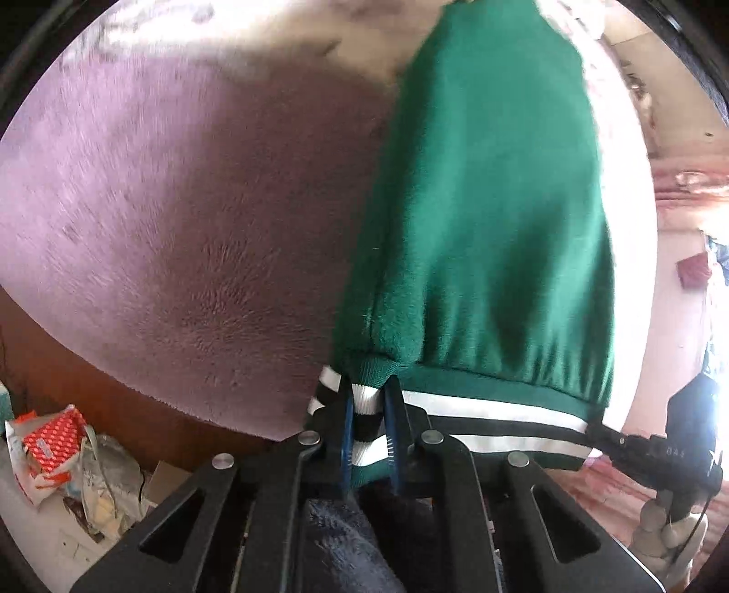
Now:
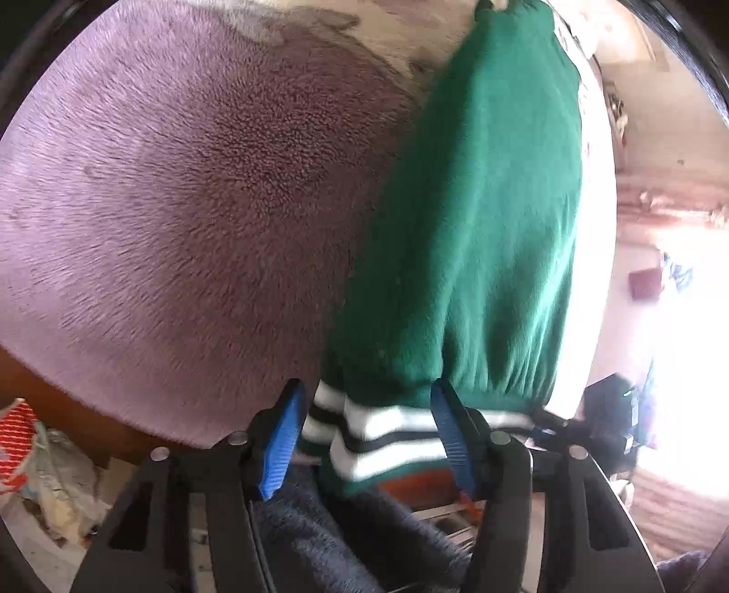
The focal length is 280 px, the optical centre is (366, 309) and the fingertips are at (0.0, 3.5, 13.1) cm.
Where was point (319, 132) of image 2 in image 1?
[310, 146]
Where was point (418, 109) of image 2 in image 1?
[394, 108]
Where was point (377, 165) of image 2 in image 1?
[367, 168]
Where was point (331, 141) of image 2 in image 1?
[321, 152]
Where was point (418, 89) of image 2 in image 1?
[398, 93]
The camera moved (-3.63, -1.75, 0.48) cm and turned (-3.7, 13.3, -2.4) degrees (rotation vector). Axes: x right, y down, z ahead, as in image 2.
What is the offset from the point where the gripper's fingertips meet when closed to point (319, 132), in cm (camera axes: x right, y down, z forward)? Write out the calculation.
Match in image 1: (310, 146)
Lens distortion: noticeable, but triangulation still works here
Corrected for the turn = (310, 146) rotated by (3.7, -13.3, 2.4) degrees = (242, 103)
Shift in x = 242 - 319 = -77 px
Pixels from centre = 242 - 366 = -124 px
Depth = (focal length * move right - pixels from centre * move ahead) / shift = (280 * (-3.63) - (-124) * 0.48) / (-77) = (-1016.4 - (-59.52)) / (-77) = -956.88 / (-77) = 12.4 cm
Right of the camera ~ -2.5 cm
Down from the camera ~ -9.2 cm
Offset = (right, down, depth) - fingertips = (-2.5, -9.2, 12.4) - (0.0, 3.5, 13.1) = (-2.5, -12.7, -0.7) cm
Between the fingers? no
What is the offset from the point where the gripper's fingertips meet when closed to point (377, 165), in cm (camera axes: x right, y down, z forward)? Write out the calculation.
Match in image 1: (367, 168)
Lens distortion: small
Corrected for the turn = (367, 168) rotated by (3.7, -13.3, 2.4) degrees = (306, 139)
Shift in x = 306 - 377 = -71 px
Pixels from centre = 306 - 366 = -60 px
Depth = (focal length * move right - pixels from centre * move ahead) / shift = (280 * (-3.63) - (-60) * 0.48) / (-71) = (-1016.4 - (-28.8)) / (-71) = -987.6 / (-71) = 13.9 cm
Right of the camera ~ 0.6 cm
Down from the camera ~ -7.8 cm
Offset = (right, down, depth) - fingertips = (0.6, -7.8, 13.9) - (0.0, 3.5, 13.1) = (0.6, -11.3, 0.8) cm
Between the fingers? no
